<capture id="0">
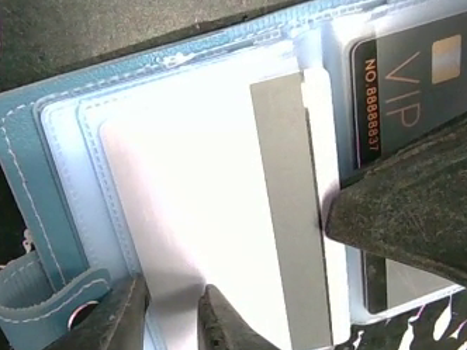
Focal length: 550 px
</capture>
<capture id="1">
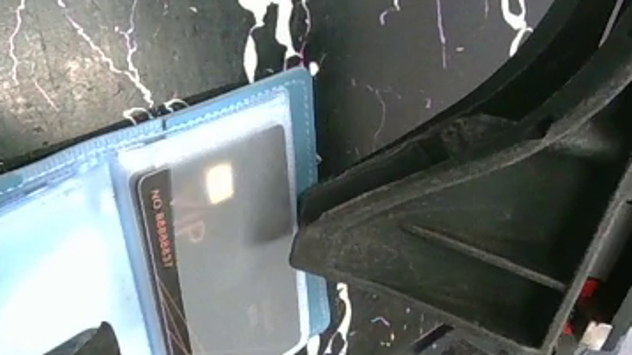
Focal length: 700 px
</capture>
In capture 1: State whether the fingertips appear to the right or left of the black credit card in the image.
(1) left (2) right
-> (2)
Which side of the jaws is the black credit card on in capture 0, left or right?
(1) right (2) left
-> (1)
